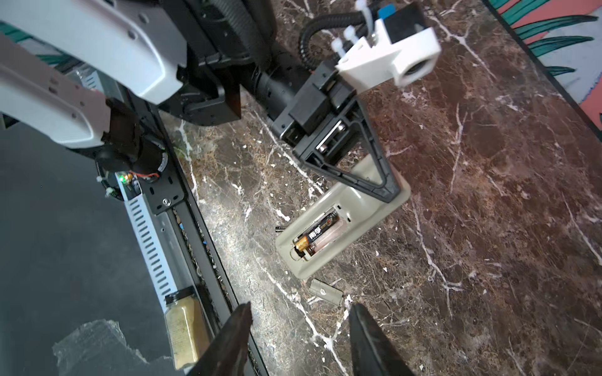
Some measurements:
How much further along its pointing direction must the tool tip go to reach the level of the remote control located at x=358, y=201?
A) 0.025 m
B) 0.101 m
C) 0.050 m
B

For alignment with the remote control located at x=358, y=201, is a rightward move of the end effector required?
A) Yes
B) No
A

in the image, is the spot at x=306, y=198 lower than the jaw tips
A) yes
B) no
B

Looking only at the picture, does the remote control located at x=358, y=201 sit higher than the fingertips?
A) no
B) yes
B

